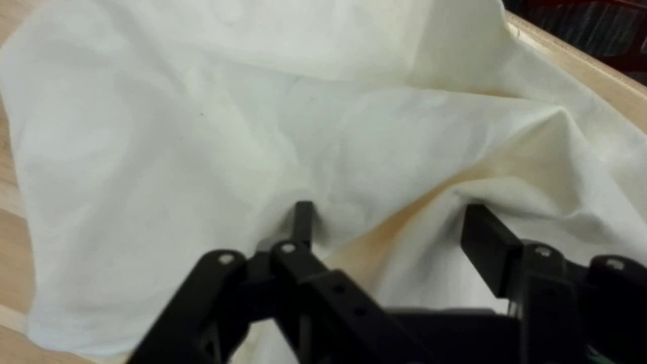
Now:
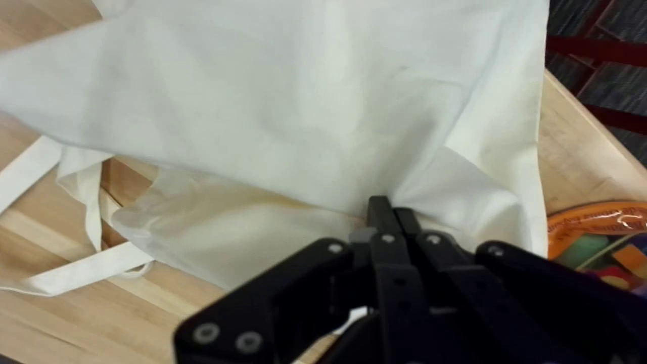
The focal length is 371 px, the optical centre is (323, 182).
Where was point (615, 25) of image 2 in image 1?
out of view
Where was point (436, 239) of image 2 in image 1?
on the gripper
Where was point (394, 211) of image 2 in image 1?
on the gripper
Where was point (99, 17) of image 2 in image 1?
out of view
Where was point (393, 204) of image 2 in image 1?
moved
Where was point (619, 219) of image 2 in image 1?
out of view
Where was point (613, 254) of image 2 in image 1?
out of view
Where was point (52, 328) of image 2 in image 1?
out of view
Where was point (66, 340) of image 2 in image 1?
out of view
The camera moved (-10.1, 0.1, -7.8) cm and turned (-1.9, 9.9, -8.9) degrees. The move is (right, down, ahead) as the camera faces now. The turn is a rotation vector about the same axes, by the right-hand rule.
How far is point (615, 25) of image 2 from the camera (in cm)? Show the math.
Match in image 1: out of view, so can't triangulate
Depth ≈ 110.7 cm
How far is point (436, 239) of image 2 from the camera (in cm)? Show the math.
Match in image 1: it moves with the camera, so can't triangulate
Depth ≈ 12.6 cm
